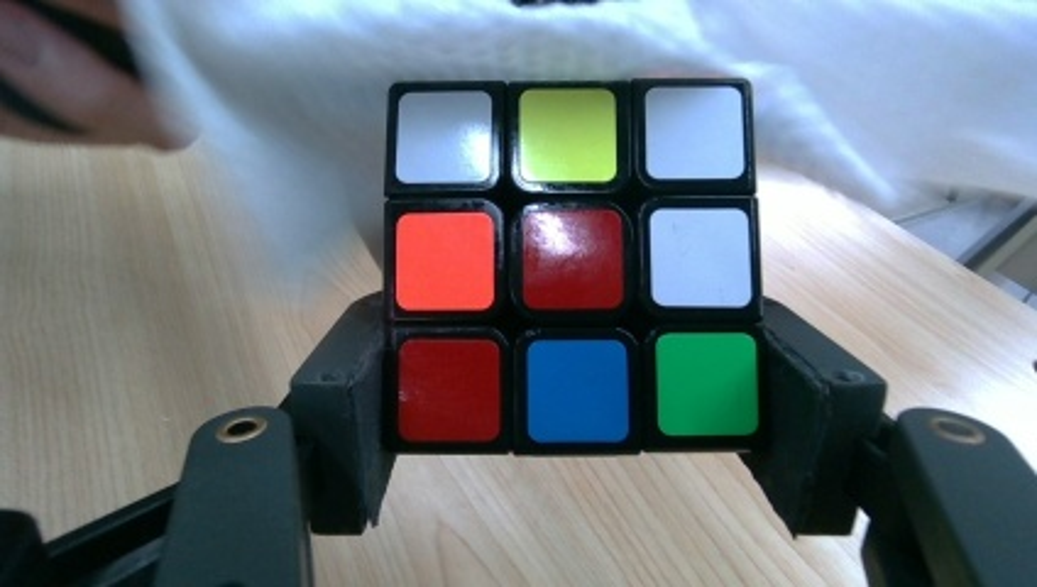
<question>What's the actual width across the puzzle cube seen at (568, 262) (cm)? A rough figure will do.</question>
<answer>Around 6 centimetres</answer>
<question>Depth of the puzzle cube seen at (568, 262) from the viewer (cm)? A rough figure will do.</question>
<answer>Around 8 centimetres</answer>
